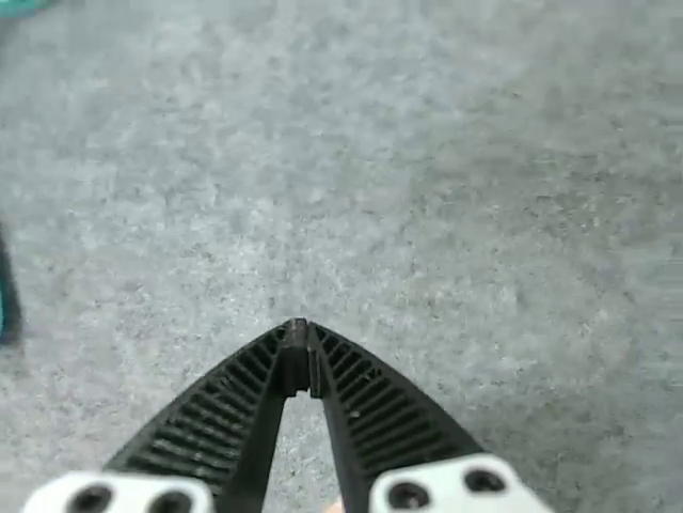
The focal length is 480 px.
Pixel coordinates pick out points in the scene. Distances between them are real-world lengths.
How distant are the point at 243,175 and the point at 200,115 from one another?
3.0cm

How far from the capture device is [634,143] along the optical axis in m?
0.188

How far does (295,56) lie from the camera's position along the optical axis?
0.634 ft

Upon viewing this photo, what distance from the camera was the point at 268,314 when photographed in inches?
8.43

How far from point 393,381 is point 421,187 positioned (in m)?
0.113

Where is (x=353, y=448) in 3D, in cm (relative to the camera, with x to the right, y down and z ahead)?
(0.4, 3.4, 8.5)

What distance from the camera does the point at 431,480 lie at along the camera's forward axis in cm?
7.3

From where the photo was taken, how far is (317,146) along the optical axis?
7.84 inches

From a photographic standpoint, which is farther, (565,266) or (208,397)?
(565,266)

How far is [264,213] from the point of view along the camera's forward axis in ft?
0.676

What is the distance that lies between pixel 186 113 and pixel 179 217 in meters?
0.043

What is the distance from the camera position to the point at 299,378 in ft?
0.390

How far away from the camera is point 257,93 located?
0.648 feet

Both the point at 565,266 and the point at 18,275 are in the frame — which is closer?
the point at 565,266

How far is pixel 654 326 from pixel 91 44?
0.850 feet

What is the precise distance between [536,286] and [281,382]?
131mm

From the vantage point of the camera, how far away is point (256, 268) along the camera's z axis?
211mm

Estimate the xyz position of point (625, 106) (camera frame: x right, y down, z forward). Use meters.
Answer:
(0.113, -0.055, 0.186)

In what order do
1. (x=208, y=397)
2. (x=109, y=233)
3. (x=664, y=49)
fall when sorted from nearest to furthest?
(x=208, y=397)
(x=664, y=49)
(x=109, y=233)

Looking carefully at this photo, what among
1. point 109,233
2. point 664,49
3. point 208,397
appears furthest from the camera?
point 109,233

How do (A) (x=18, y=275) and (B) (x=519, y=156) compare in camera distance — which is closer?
(B) (x=519, y=156)

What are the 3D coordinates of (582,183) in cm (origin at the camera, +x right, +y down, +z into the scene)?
(10.0, -2.7, 19.3)

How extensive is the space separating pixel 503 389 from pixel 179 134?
6.91 inches
